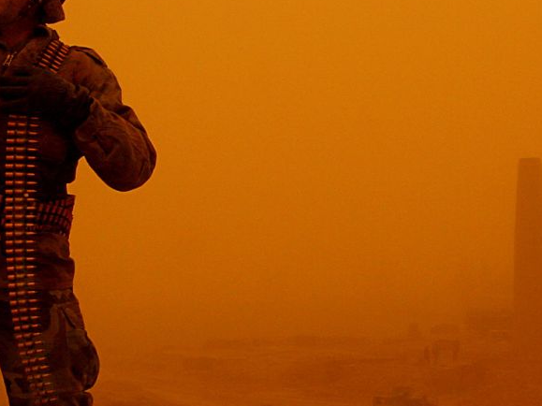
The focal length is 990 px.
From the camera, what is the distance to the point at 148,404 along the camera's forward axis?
1632 cm

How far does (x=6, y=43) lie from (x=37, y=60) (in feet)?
0.52

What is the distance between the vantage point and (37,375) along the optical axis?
2.98m

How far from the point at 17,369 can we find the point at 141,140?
2.60 ft

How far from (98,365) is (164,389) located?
52.2ft

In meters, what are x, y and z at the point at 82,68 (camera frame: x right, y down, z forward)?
(-0.59, -0.42, 3.28)

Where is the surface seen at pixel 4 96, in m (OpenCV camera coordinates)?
(-0.76, -0.30, 2.96)

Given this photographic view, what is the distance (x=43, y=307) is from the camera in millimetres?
3040

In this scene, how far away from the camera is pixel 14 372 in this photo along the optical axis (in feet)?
10.0

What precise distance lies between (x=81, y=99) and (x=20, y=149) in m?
0.24

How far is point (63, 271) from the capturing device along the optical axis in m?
3.14

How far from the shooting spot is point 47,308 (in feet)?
10.0

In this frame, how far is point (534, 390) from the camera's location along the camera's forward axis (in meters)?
19.2

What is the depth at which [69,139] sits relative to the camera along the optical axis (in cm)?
314

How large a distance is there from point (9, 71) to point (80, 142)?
0.28 m

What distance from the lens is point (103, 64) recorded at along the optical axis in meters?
3.39

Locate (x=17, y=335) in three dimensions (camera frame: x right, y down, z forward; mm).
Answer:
(-740, 393, 2974)
